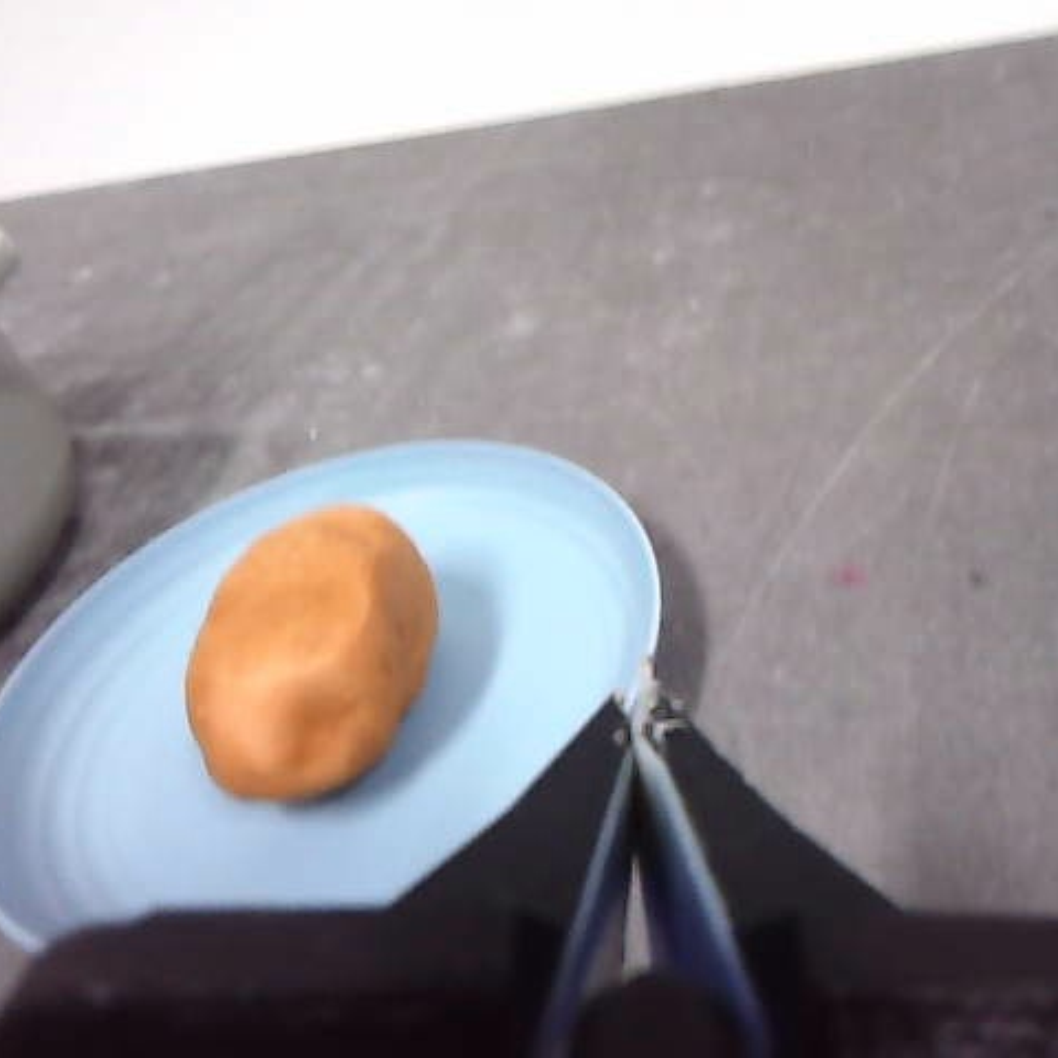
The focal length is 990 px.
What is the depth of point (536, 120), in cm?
74.2
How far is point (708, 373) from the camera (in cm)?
41.6
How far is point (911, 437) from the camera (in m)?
0.354
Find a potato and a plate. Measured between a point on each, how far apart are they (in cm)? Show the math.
Potato: at (316, 649), depth ≈ 24.5 cm
Plate: at (558, 574), depth ≈ 32.5 cm
Difference in the image plane ≈ 5.5 cm
Depth difference = 32.5 - 24.5 = 8.0 cm
Straight-line distance = √(difference in the image plane² + depth difference²) = √(5.5² + 8.0²) = 9.7 cm
